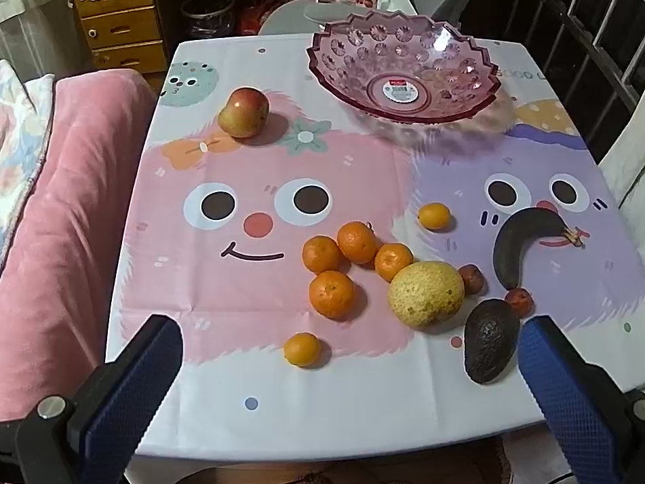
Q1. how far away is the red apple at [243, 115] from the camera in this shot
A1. 52.3 centimeters.

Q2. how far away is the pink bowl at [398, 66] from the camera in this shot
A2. 66.0 centimeters.

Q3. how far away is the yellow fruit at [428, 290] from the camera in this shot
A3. 37.3 centimeters.

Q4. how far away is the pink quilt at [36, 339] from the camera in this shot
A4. 49.5 centimeters.

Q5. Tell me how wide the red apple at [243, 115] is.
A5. 5.8 centimeters.

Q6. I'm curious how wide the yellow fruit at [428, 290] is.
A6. 7.2 centimeters.

